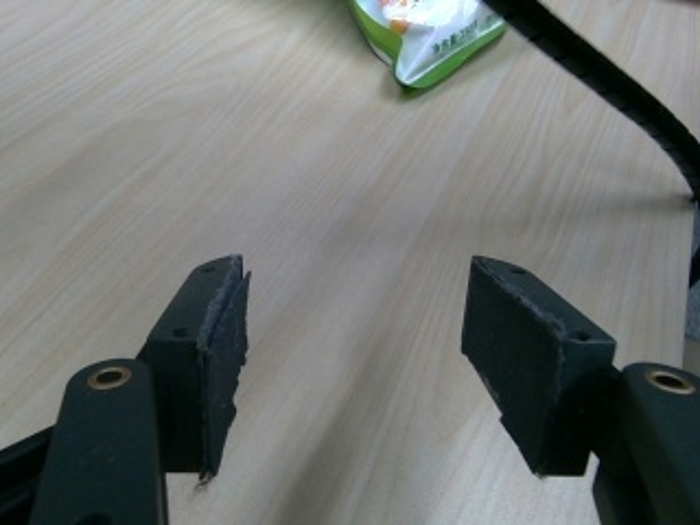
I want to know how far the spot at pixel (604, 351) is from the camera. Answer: roughly 0.073 metres
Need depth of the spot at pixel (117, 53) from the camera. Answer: roughly 0.255 metres
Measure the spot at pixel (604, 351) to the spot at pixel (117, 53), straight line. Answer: roughly 0.280 metres
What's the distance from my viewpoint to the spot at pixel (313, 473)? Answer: roughly 0.144 metres
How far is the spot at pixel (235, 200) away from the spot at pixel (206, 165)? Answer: roughly 0.026 metres
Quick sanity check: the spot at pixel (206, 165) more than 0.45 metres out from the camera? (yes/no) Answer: no
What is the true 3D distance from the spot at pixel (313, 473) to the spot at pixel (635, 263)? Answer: roughly 0.157 metres
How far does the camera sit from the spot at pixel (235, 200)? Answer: roughly 0.203 metres
